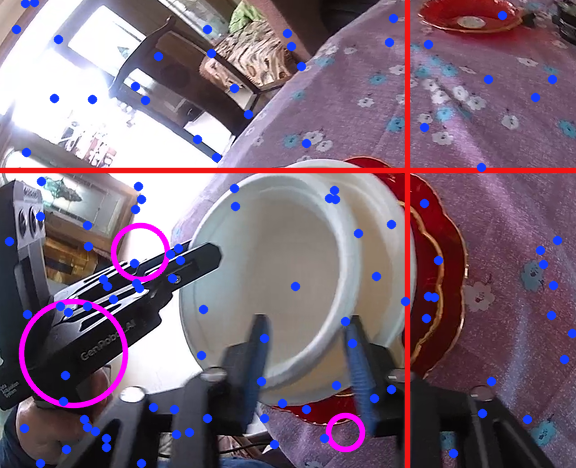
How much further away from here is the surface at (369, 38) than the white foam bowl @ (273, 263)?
5.8 inches
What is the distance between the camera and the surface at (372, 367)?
3.0 inches
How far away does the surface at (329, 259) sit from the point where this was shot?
6.3 inches
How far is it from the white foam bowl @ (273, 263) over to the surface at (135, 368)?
82.4 inches
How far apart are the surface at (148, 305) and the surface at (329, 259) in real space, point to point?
4.1 inches
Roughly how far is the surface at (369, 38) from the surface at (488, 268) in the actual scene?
14.6 inches
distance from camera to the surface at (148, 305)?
4.8 inches
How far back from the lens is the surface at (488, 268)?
6.3 inches
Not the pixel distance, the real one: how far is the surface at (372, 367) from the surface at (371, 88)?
12.7 inches
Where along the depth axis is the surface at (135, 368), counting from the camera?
64.9 inches
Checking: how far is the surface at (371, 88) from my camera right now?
11.6 inches
